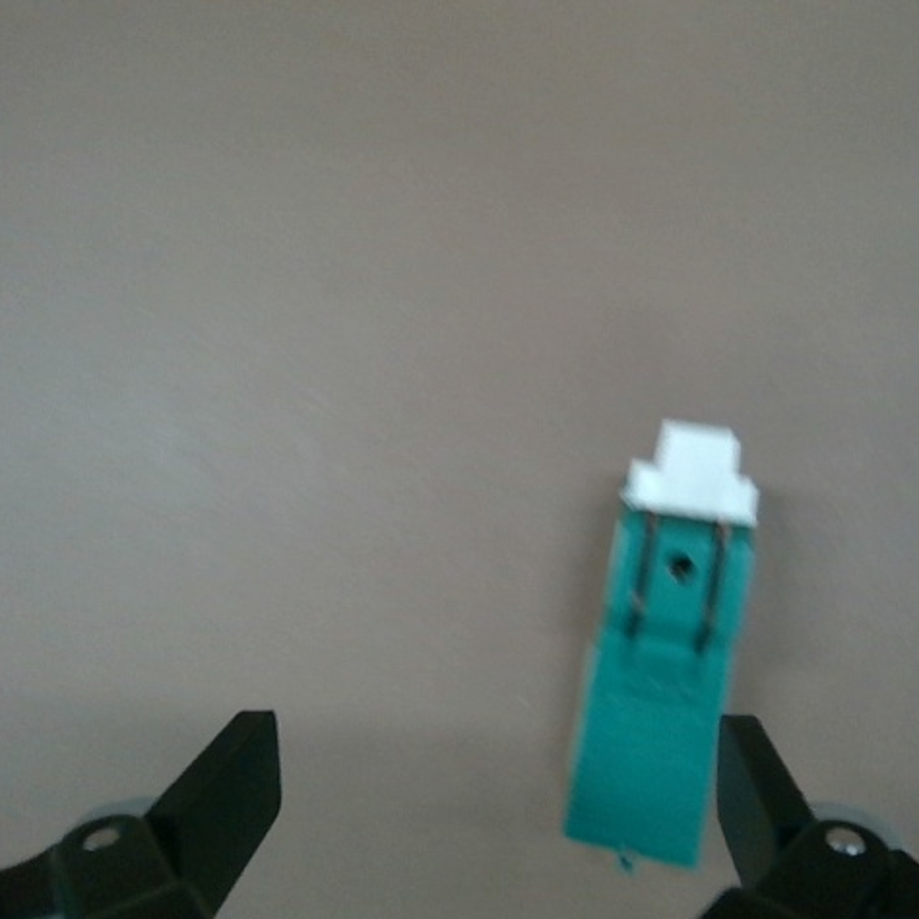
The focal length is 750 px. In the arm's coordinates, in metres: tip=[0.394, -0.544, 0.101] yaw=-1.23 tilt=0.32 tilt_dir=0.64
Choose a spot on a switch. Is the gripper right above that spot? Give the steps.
Switch: at (671, 662)
Going straight down, the gripper lands at: (549, 709)
Offset right in the picture ≈ 0.043 m
Offset up in the picture ≈ 0.018 m
Picture right, in the arm's axes = (cos(yaw), sin(yaw)) = (cos(-1.23), sin(-1.23)) = (0.334, -0.942)
Picture up, in the arm's axes = (-sin(yaw), cos(yaw)) = (0.942, 0.334)
Move = offset right × picture right + offset up × picture up = 0.043 × (0.334, -0.942) + 0.018 × (0.942, 0.334) = (0.031, -0.034) m
New position = tip + move = (0.394, -0.544) + (0.031, -0.034) = (0.425, -0.578) m
Length of the move = √(0.031² + (-0.034)²) = 0.046 m
Lined up (within 0.02 m)? 0.046 ≥ 0.02, so no
